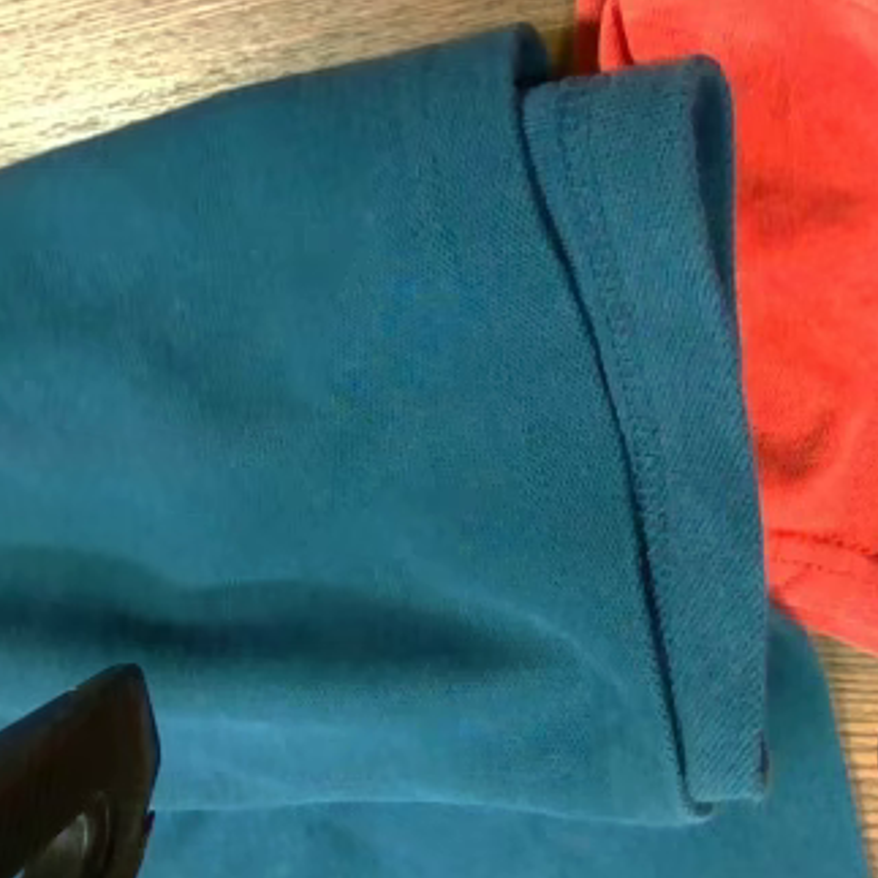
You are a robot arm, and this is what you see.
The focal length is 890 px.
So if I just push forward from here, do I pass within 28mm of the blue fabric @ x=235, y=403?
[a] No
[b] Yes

a

